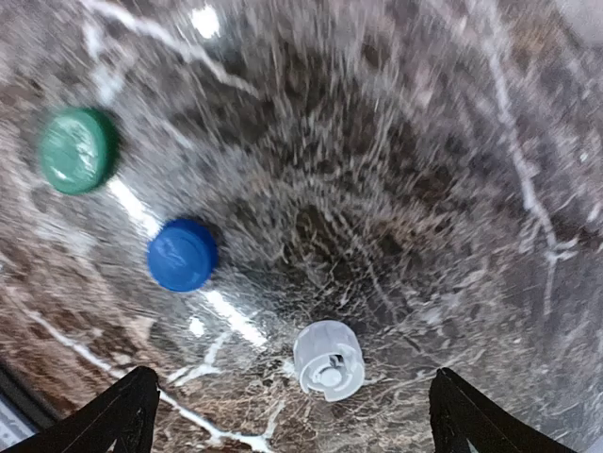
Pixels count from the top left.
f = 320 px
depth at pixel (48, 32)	10.0 centimetres
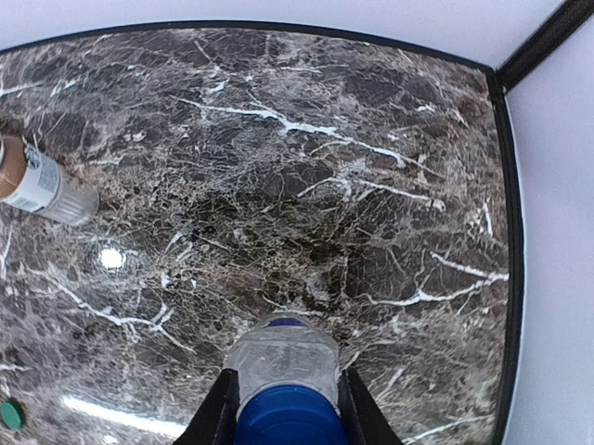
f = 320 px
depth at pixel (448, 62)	37.2 centimetres
